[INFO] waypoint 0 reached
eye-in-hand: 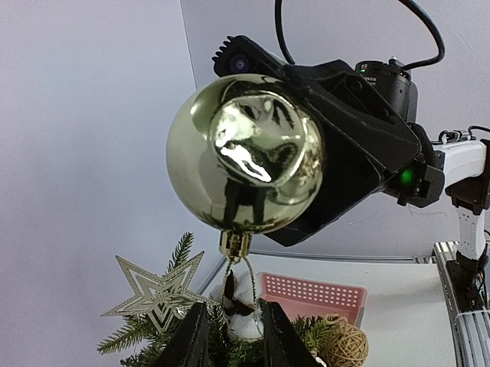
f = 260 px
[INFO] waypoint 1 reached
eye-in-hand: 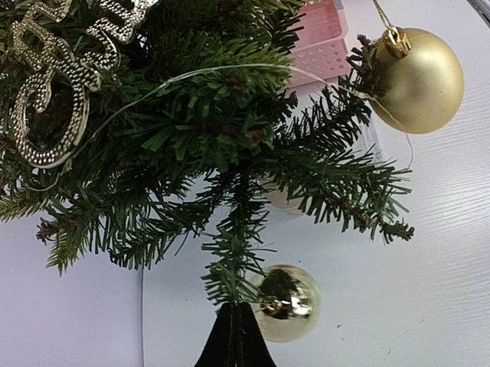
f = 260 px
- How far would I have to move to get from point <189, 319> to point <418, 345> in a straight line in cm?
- The Euclidean distance from point <189, 319> to point <418, 345> measures 33.7cm.
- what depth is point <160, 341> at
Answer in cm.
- The scene depth at point <160, 341> is 40.0cm.
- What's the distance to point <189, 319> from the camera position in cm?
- The camera sees point <189, 319> at a depth of 38.2cm.
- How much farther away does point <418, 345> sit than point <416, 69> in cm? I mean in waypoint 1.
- Measured from the camera, point <418, 345> sits behind point <416, 69> by 11.3cm.
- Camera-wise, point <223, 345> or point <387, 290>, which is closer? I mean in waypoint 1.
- Between point <223, 345> and point <387, 290>, the one closer to the camera is point <223, 345>.
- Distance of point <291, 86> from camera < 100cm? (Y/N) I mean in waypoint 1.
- Y
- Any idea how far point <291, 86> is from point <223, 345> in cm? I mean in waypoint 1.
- The real-world distance between point <291, 86> and point <223, 345> is approximately 39.8cm.
